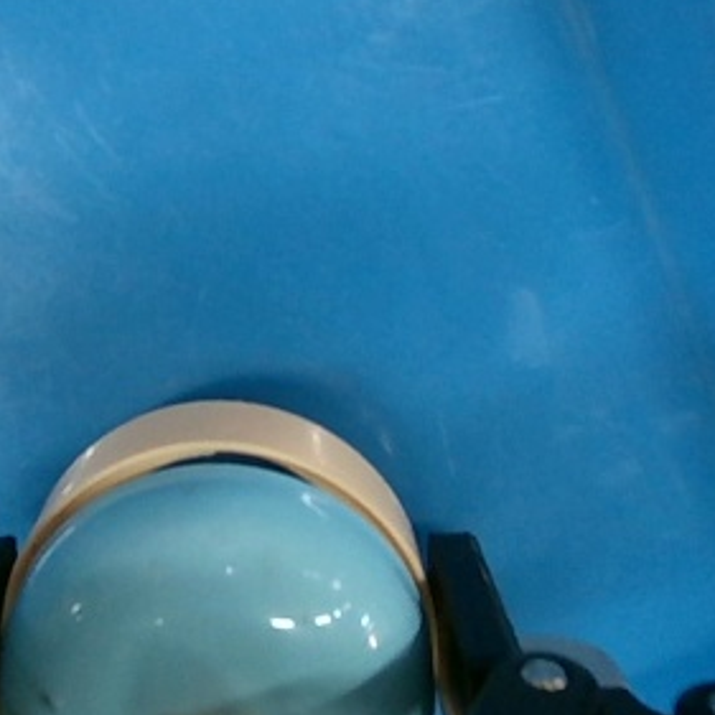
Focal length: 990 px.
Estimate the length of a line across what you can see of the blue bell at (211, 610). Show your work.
Actual span: about 5.7 cm
Edge pixels: (3, 610), (433, 610)
Span in the image = 433 - 3 = 430 px
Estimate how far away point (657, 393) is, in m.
0.155
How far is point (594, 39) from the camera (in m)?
0.144
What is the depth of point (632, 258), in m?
0.151
